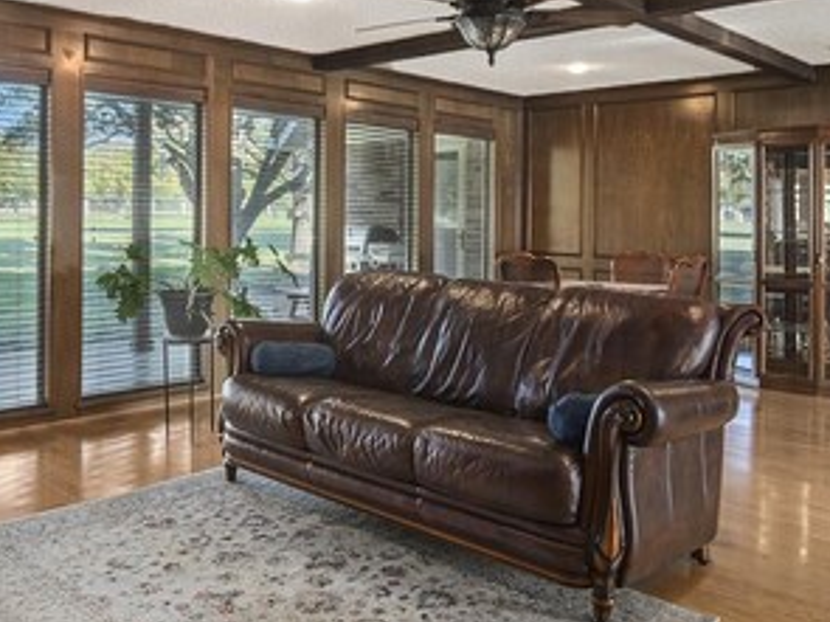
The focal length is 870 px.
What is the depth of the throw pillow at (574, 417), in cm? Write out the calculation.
Endpoints: (580, 392), (565, 446)
Actual size: about 18.9 cm
Size in the image = sqrt((580 - 565)^2 + (446 - 392)^2) = 56 px
Depth = focal length * actual size / size in the image = 870 * 18.9 / 56 = 293.6 cm
